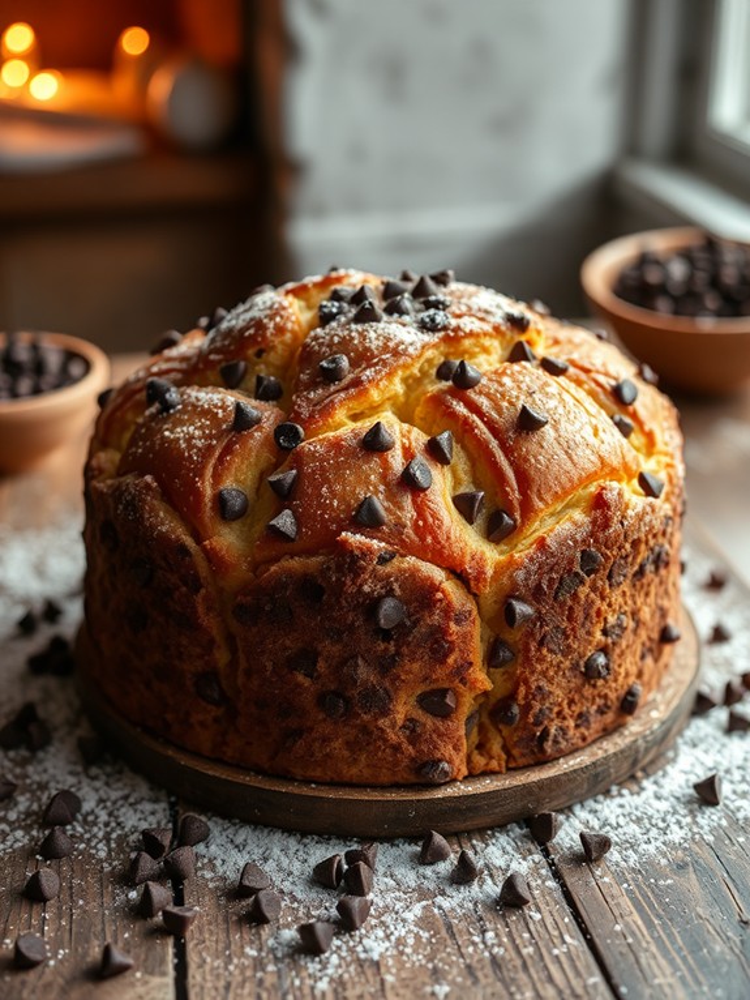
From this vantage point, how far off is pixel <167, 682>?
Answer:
~65.4 cm
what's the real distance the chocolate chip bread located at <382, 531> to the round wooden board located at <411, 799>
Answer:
~9.0 cm
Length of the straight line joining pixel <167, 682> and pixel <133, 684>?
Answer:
~2.1 cm
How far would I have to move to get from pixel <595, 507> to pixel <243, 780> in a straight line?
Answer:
~14.7 cm
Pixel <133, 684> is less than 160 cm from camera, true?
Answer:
yep
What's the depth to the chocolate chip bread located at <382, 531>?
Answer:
~61.5 cm
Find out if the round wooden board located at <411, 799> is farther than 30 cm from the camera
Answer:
yep
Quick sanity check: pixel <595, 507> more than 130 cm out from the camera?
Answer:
nope
